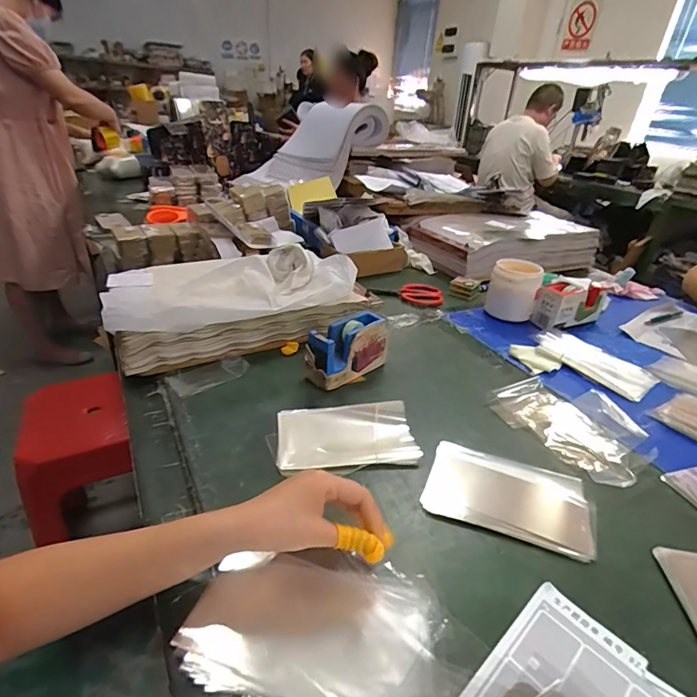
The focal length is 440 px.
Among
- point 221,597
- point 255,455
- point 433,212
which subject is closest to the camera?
point 221,597

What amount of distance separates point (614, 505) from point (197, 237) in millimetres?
953

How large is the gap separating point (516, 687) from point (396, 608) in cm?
10.4

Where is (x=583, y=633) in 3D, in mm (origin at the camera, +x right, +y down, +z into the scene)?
(201, 243, 378)

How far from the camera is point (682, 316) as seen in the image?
3.164ft

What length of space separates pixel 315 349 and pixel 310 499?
30.3 centimetres

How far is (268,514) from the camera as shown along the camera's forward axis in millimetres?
365

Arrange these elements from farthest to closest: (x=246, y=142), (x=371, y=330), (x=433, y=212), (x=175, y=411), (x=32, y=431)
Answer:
(x=246, y=142), (x=433, y=212), (x=32, y=431), (x=371, y=330), (x=175, y=411)

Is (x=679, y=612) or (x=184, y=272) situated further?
(x=184, y=272)

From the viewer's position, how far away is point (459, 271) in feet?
3.50

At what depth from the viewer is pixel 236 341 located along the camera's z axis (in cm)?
71.5

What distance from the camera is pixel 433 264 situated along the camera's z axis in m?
1.15

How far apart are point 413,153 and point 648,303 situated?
95.1 centimetres

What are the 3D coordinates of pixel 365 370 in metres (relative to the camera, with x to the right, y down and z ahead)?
(0.027, 0.034, 0.695)

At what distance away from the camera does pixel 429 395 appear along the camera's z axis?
2.168 feet

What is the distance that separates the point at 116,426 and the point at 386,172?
1.06m

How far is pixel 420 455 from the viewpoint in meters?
0.54

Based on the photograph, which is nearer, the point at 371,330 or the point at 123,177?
the point at 371,330

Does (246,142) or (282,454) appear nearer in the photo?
(282,454)

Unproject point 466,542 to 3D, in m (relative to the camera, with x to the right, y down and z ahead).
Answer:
(0.119, 0.194, 0.444)

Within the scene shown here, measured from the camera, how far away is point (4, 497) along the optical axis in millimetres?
1402

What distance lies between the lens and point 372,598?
39.2cm

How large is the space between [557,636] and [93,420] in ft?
3.24
